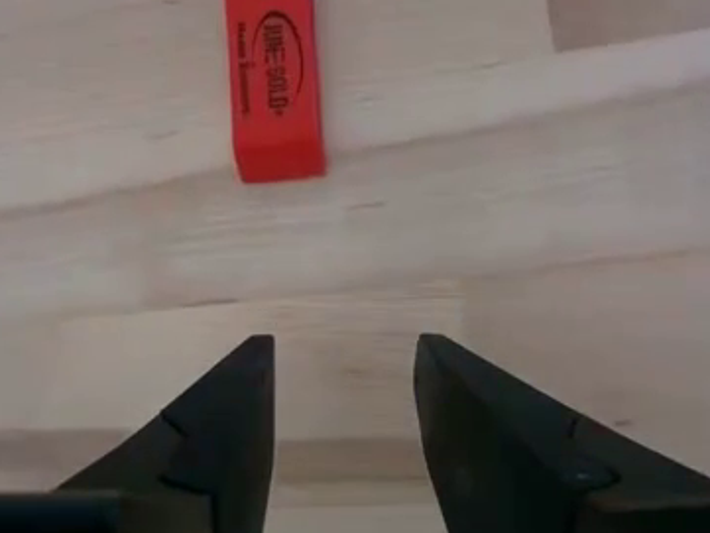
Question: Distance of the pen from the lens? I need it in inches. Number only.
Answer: Can't see any pen.

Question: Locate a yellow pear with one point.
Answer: No yellow pear in this image.

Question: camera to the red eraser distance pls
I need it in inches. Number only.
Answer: 5.5

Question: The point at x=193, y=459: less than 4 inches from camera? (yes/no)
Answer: Yes.

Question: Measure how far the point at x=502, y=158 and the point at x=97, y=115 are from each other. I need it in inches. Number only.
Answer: 3.7

